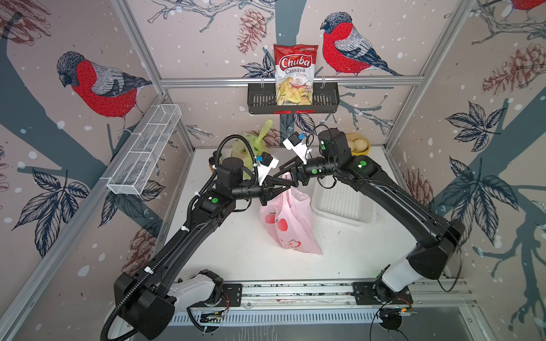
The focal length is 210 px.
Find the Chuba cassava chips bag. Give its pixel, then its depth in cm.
(294, 83), 86.6 cm
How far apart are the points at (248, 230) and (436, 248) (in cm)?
67.9
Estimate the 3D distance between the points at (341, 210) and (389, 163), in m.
0.452
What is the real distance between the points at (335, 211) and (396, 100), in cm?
66.8
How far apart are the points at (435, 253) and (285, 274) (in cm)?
54.8
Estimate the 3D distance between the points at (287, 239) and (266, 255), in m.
0.208
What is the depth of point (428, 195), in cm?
95.9
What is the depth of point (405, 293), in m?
0.742
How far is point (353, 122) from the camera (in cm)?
118.6
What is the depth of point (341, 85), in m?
1.019
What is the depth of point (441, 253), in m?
0.400
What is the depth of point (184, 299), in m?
0.515
